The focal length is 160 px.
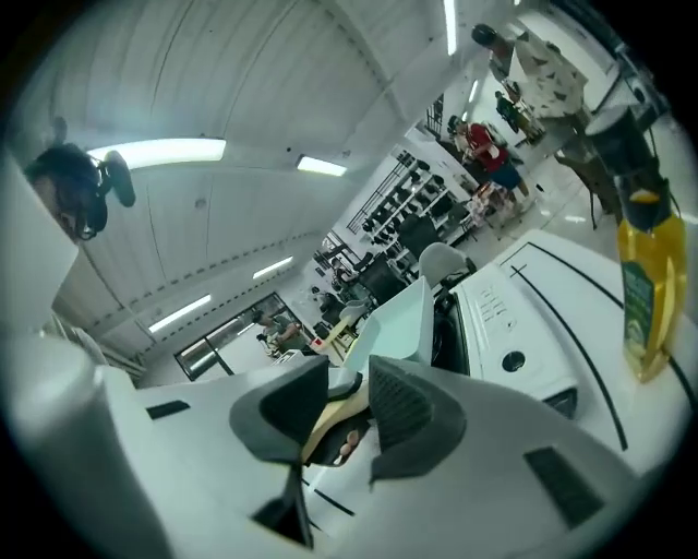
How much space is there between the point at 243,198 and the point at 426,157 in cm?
329.4

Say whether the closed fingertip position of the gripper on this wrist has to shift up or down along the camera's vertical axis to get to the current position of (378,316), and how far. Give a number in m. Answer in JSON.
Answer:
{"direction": "down", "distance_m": 0.036}

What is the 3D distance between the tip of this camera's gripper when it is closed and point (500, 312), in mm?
193

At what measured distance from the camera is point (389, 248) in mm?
3374

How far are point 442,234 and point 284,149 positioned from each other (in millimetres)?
2979

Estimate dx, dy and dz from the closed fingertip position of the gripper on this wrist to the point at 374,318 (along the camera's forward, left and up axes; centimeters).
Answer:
(27.5, -6.7, -4.2)

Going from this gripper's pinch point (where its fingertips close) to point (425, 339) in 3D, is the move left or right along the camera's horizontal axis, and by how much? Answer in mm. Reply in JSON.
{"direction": "right", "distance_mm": 98}

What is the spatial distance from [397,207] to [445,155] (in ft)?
8.149

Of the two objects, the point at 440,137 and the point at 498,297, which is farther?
the point at 440,137

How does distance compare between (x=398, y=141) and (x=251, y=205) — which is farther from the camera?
(x=398, y=141)

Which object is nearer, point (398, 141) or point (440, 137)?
point (398, 141)

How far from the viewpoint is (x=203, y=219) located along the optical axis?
163.7 centimetres

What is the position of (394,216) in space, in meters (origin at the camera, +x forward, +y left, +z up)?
(3.063, -0.884, 1.200)

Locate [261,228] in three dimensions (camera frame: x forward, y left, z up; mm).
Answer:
(2783, 1621, 912)

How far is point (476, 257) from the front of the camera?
6.532 feet

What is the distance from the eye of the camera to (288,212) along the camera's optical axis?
3.013 meters

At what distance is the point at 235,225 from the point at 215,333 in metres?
2.575

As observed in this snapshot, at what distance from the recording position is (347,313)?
87.18 inches

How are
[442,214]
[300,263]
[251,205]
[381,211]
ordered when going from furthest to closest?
[300,263], [381,211], [442,214], [251,205]

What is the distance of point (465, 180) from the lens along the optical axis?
3.390m

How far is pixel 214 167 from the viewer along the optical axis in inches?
42.49

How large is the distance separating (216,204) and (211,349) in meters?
3.080

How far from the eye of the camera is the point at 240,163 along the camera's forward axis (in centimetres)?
142.7

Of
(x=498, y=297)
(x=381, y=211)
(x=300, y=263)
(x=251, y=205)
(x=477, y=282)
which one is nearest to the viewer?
(x=498, y=297)

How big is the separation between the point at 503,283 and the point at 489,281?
0.103ft

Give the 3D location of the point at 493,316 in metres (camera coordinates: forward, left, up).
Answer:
(0.161, -0.175, -0.046)

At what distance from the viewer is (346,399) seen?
135mm
